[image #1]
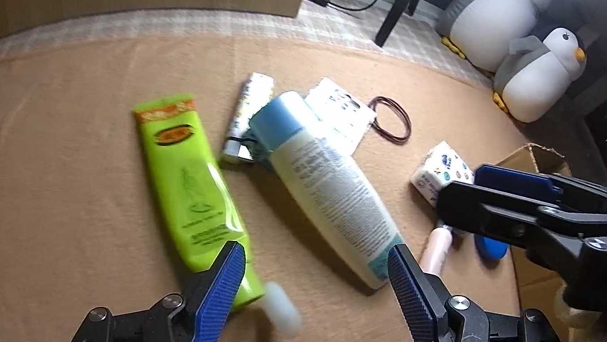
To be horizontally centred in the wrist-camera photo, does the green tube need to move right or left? right
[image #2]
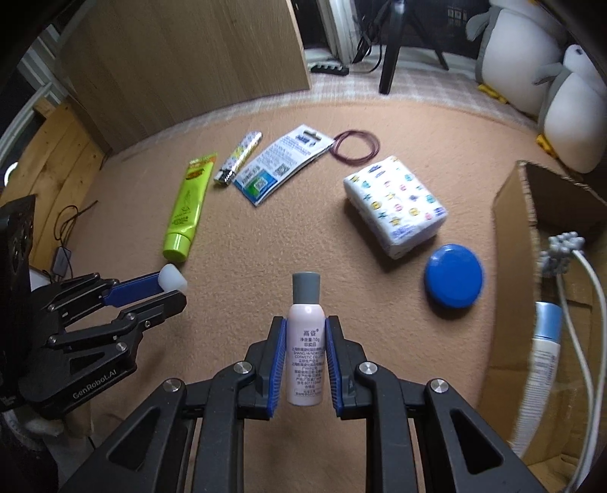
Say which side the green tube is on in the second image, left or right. left
